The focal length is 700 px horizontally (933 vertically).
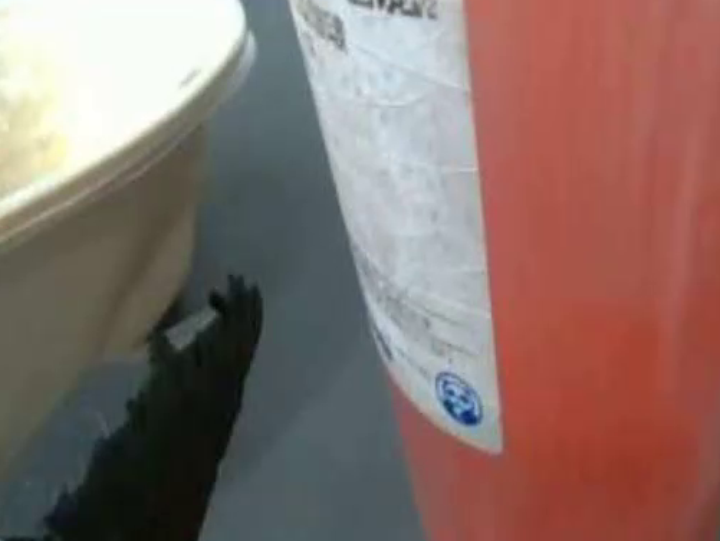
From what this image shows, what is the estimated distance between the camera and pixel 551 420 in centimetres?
8.6

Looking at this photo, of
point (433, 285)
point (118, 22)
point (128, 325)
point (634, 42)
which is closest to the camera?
point (634, 42)

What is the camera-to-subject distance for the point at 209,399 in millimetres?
108

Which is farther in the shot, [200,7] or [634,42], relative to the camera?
[200,7]

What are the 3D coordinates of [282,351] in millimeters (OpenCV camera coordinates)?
(-22, 18, 214)

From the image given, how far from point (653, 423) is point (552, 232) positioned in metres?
0.03

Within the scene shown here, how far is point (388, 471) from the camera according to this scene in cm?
17.5

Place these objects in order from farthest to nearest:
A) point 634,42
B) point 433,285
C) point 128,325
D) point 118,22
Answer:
point 118,22, point 128,325, point 433,285, point 634,42

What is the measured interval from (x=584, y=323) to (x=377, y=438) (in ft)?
0.36

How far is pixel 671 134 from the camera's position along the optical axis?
0.215 feet

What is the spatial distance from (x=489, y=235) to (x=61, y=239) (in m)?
0.15

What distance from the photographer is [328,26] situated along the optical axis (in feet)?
0.25

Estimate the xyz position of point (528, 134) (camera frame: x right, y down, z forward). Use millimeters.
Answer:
(17, -10, 68)

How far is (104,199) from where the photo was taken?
0.666 ft

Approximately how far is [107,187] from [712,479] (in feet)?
0.52

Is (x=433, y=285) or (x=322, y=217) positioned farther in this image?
(x=322, y=217)

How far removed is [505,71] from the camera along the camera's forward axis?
0.215 ft

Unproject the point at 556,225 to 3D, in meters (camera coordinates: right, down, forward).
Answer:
(0.021, -0.004, 0.072)

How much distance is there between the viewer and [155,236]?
0.743 ft

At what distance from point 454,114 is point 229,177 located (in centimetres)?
23.1

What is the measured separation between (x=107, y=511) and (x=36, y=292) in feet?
0.43

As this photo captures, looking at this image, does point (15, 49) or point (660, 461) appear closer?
point (660, 461)

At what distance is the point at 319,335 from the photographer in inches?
8.51
